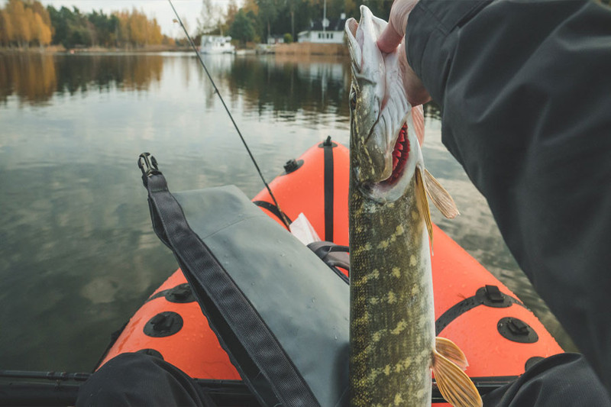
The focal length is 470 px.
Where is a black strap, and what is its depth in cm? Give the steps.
Pixel: (227, 305)
Endpoints: (143, 170), (292, 404)
Apparent size = sqrt((292 - 143)^2 + (404 - 170)^2) = 277 px
Real size: about 39.2 cm
Distance from the camera = focal length * real size / apparent size = 470 * 39.2 / 277 = 66.5 cm
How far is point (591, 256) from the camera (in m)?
0.346
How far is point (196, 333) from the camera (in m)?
0.904
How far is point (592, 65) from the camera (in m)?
0.358
